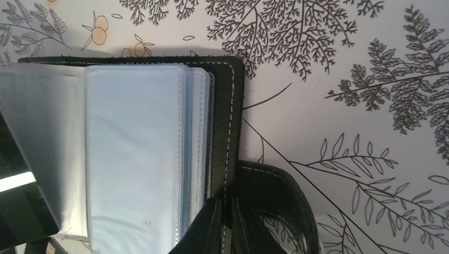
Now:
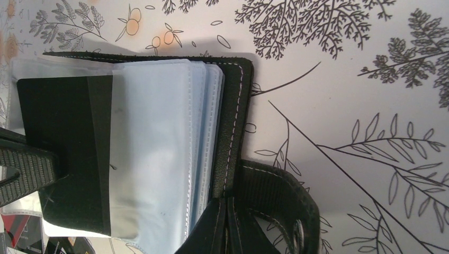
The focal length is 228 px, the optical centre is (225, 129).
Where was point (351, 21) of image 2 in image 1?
[318, 45]
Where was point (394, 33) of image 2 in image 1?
[356, 59]
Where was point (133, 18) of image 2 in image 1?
[99, 26]
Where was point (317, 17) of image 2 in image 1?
[287, 39]
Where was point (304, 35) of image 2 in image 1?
[275, 56]
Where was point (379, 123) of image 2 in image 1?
[344, 142]
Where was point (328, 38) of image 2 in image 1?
[297, 60]
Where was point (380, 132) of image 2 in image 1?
[345, 150]
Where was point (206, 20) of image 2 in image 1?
[177, 34]
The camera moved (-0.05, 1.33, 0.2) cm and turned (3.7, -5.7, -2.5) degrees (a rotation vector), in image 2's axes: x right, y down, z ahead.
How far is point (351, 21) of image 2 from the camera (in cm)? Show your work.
In image 1: (318, 45)
Lens distortion: small
Without the rotation = (318, 45) rotated by (-3.7, 5.7, 2.5) degrees = (347, 63)
Shift in y = 63 - 21 = 42 px
Pixels from centre = 63 - 129 = -66 px
Depth = (focal length * move down - pixels from centre * move ahead) / shift = (228 * 1.33 - (-66) * 0.2) / 42 = (303.24 - (-13.2)) / 42 = 316.44 / 42 = 7.5 cm
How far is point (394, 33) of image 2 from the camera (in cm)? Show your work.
In image 1: (356, 59)
Lens distortion: small
Without the rotation = (356, 59) rotated by (-3.7, 5.7, 2.5) degrees = (388, 77)
Shift in y = 77 - 33 = 44 px
Pixels from centre = 77 - 129 = -52 px
Depth = (focal length * move down - pixels from centre * move ahead) / shift = (228 * 1.33 - (-52) * 0.2) / 44 = (303.24 - (-10.4)) / 44 = 313.64 / 44 = 7.1 cm
